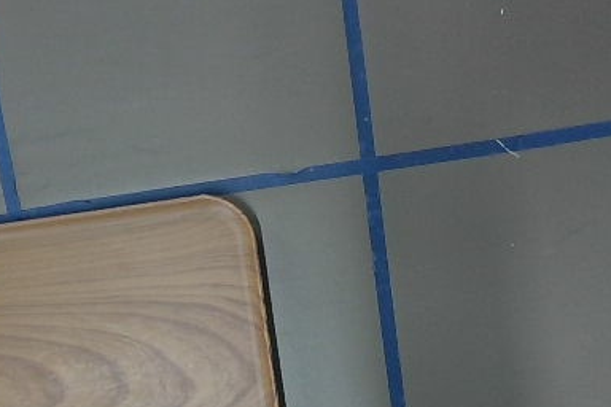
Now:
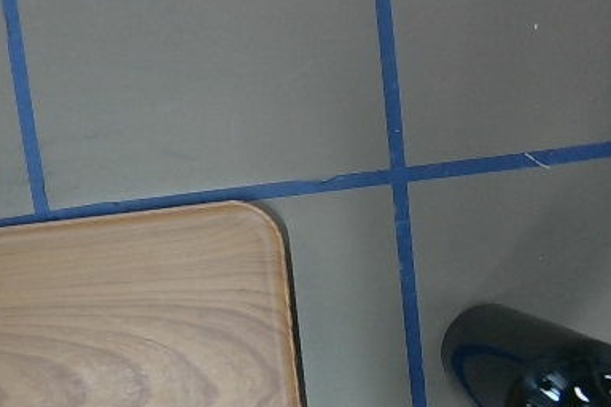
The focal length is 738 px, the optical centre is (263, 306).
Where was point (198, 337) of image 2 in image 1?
[173, 333]
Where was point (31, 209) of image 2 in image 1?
[3, 208]
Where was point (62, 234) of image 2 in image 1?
[35, 233]
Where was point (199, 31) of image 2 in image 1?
[165, 26]
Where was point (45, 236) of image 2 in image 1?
[18, 235]
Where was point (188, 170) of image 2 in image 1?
[158, 166]
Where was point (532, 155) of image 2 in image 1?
[501, 141]
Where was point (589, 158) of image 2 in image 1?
[558, 142]
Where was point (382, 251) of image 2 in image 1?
[355, 242]
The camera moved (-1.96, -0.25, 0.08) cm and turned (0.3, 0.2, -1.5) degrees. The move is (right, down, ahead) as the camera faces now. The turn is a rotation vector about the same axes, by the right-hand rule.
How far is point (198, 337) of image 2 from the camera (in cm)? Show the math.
Match in image 1: (173, 333)
Lens distortion: small
With the camera's turn undone = (173, 333) rotated by (-0.3, -0.2, 1.5) degrees = (170, 334)
Shift in x = 170 − 198 = -28 px
Pixels from centre = 170 − 263 = -93 px
Depth = (focal length × move right − pixels from centre × move ahead) ÷ shift = (738 × (-1.96) − (-93) × 0.08) ÷ (-28) = (-1446.48 − (-7.44)) ÷ (-28) = -1439.04 ÷ (-28) = 51.4 cm
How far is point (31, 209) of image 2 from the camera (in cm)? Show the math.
Match in image 1: (3, 208)
Lens distortion: small
With the camera's turn undone = (3, 208) rotated by (-0.3, -0.2, 1.5) degrees = (3, 205)
Shift in x = 3 − 31 = -28 px
Pixels from centre = 3 − 263 = -260 px
Depth = (focal length × move right − pixels from centre × move ahead) ÷ shift = (738 × (-1.96) − (-260) × 0.08) ÷ (-28) = (-1446.48 − (-20.8)) ÷ (-28) = -1425.68 ÷ (-28) = 50.9 cm
